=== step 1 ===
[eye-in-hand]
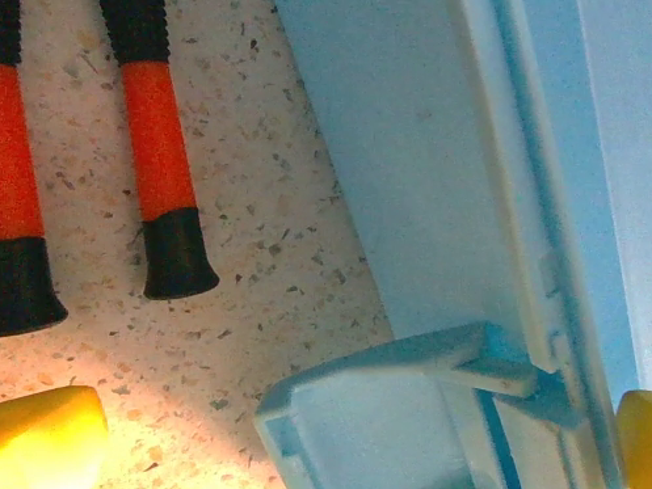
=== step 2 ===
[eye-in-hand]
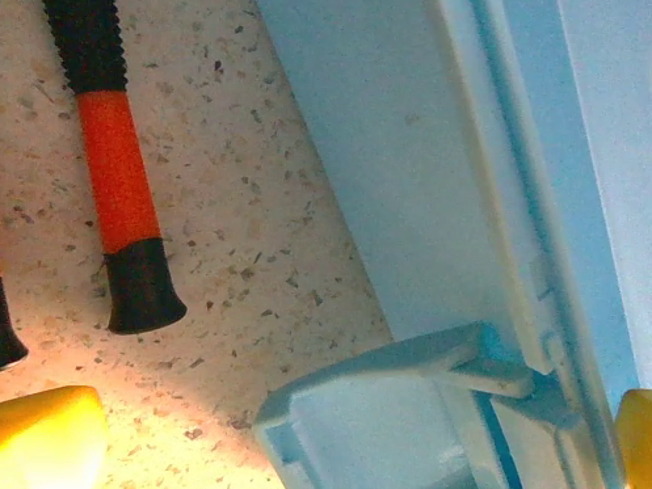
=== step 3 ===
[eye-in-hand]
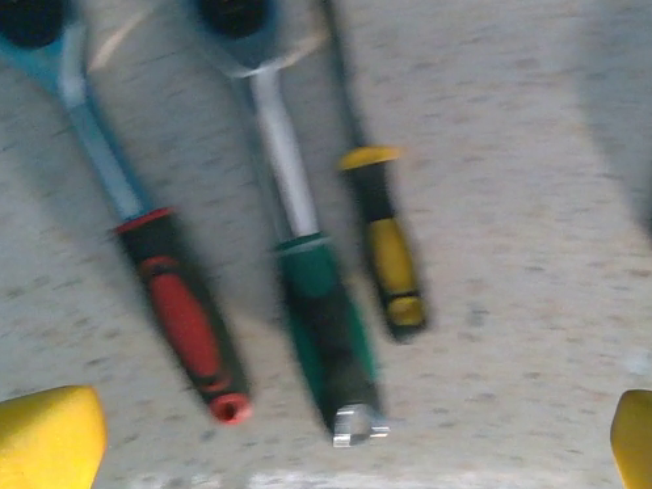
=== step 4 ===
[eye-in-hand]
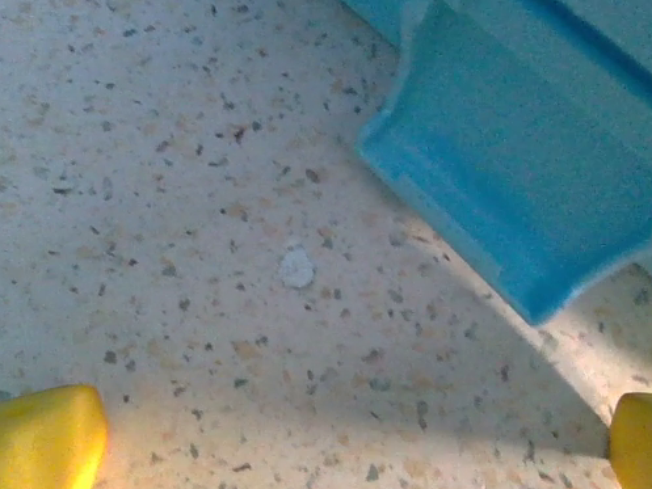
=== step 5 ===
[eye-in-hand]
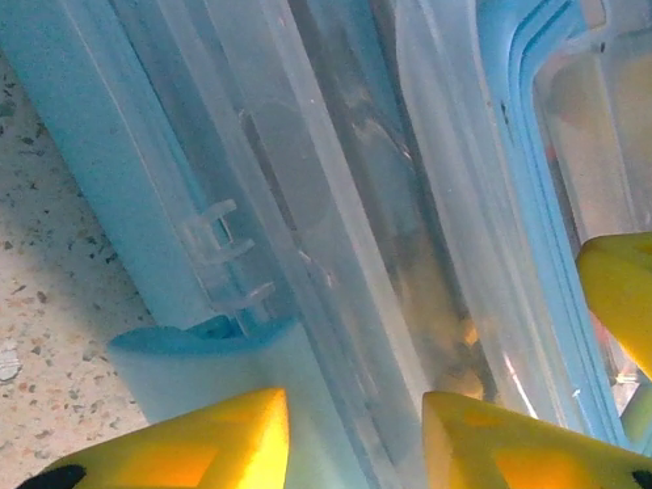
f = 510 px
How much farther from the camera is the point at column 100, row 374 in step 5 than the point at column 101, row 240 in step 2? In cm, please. 5.3 cm
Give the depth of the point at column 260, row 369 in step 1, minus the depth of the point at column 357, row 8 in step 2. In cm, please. 4.3 cm
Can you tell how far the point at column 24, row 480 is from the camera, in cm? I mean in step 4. Approximately 7.6 cm
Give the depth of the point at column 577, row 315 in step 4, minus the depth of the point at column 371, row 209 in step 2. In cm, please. -2.4 cm
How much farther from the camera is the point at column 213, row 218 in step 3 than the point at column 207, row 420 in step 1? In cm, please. 3.2 cm
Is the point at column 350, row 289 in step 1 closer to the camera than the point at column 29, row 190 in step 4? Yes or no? No
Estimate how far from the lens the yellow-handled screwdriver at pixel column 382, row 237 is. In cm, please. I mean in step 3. Approximately 15.0 cm
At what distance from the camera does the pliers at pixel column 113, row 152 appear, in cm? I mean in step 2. Approximately 10.2 cm
